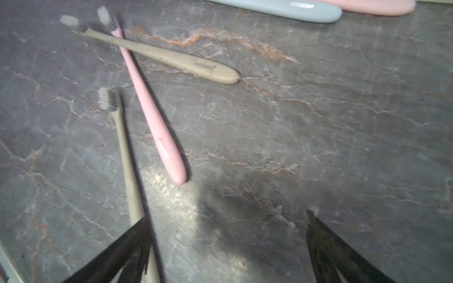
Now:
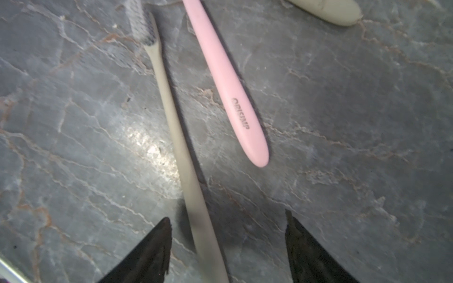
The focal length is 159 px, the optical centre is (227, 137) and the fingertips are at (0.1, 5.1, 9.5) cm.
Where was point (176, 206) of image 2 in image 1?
[127, 219]
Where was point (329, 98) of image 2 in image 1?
[228, 131]
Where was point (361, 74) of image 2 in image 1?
[249, 112]
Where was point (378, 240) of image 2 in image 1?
[283, 246]
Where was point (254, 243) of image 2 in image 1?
[181, 250]
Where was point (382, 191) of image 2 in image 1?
[278, 201]
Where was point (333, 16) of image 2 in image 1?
[220, 79]
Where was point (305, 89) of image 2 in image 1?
[212, 126]
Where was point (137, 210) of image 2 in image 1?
[101, 224]
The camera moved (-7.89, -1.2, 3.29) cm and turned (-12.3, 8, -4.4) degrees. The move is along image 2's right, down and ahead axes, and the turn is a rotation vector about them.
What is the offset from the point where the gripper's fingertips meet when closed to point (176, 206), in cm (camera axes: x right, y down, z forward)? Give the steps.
Same point in image 1: (127, 219)
Lens distortion: small
Without the rotation = (127, 219) rotated by (12.3, -8, 4.4) degrees = (98, 177)
Parallax in x = 98 - 176 = -78 px
Pixels from centre = 98 - 227 = -129 px
Depth = (focal length * move right - pixels from centre * move ahead) / parallax = (159 * (-7.89) - (-129) * 3.29) / (-78) = (-1254.51 - (-424.41)) / (-78) = -830.1 / (-78) = 10.6 cm
Right of the camera ~ -3.4 cm
Down from the camera ~ 4.3 cm
From the fingertips = (right, down, depth) - fingertips = (-3.4, 4.3, 10.6) - (0.1, 5.1, 9.5) = (-3.5, -0.8, 1.1) cm
Is that point where the fingertips would close? maybe
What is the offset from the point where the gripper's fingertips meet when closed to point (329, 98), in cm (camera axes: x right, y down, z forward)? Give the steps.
Same point in image 1: (228, 131)
Lens distortion: small
Without the rotation = (228, 131) rotated by (12.3, -8, 4.4) degrees = (207, 95)
Parallax in x = 207 - 329 = -122 px
Pixels from centre = 207 - 227 = -20 px
Depth = (focal length * move right - pixels from centre * move ahead) / parallax = (159 * (-7.89) - (-20) * 3.29) / (-122) = (-1254.51 - (-65.8)) / (-122) = -1188.71 / (-122) = 9.7 cm
Right of the camera ~ 6.2 cm
Down from the camera ~ -2.2 cm
From the fingertips = (right, down, depth) - fingertips = (6.2, -2.2, 9.7) - (0.1, 5.1, 9.5) = (6.1, -7.3, 0.2) cm
Is that point where the fingertips would close? no
